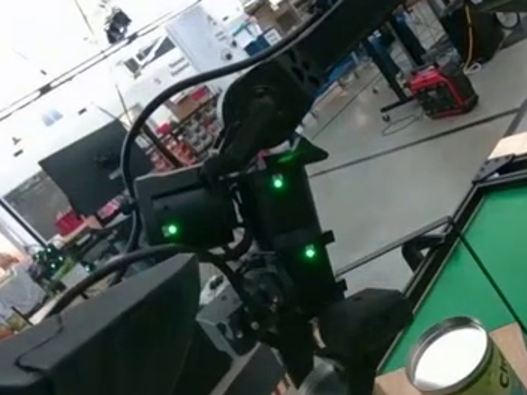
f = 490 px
**Question:** If something struck the silver lid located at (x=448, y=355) on its left as seen in the photo, would the silver lid move toward the middle or the edge of the frame?
**Answer:** the edge

**Question:** In a left-to-right scan of the image, is the silver lid met after or before the midpoint?
**Answer:** after

